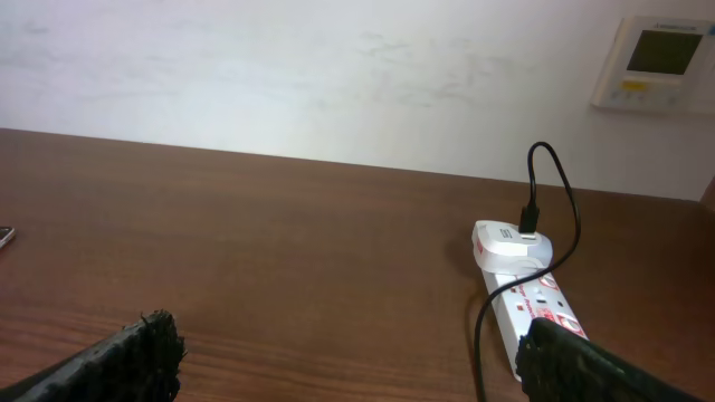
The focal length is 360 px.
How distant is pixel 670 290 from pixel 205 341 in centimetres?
48.4

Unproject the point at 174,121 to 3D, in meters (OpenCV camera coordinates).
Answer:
(-0.307, -0.135, 0.618)

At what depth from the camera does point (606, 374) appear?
65 millimetres

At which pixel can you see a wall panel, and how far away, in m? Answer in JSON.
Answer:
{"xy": [659, 61], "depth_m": 0.502}

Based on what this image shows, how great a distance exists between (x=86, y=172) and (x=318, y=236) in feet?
1.231

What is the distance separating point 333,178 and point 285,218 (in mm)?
138

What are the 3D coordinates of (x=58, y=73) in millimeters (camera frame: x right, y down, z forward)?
(-490, -210, 595)

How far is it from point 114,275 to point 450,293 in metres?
0.330

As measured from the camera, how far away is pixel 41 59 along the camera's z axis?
0.586 meters

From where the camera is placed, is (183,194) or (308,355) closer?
(308,355)

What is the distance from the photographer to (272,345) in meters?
0.293

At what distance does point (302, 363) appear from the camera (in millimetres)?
281

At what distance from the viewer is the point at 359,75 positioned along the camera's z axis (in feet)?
1.831

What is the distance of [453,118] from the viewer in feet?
1.894

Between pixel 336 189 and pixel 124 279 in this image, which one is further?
pixel 336 189

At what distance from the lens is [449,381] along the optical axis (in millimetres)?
277

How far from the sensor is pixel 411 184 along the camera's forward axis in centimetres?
57.5

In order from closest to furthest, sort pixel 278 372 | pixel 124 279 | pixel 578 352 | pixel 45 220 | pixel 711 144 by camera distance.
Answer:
pixel 578 352 → pixel 278 372 → pixel 124 279 → pixel 45 220 → pixel 711 144
